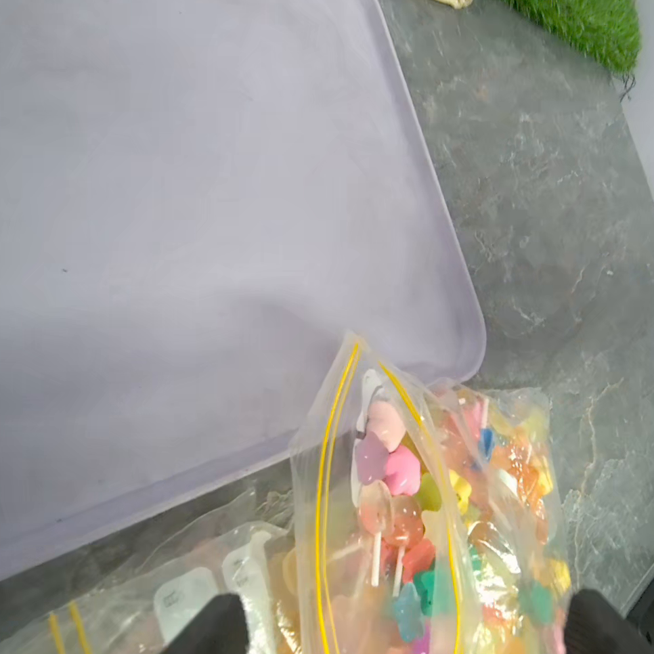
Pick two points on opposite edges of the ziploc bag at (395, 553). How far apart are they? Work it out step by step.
True span ≈ 6.7 cm
Edge pixels: (298, 557), (466, 551)
Span in the image = √((466 - 298)² + (557 - 551)²) = 168 px
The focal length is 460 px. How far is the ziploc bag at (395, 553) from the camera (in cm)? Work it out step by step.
Depth = focal length × true span / span in the image = 460 × 6.7 / 168 = 18.3 cm
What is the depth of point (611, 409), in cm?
39.1
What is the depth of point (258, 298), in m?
0.213
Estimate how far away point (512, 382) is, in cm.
31.7
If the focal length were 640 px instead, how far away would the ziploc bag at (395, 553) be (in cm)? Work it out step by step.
Depth = focal length × true span / span in the image = 640 × 6.7 / 168 = 25.5 cm
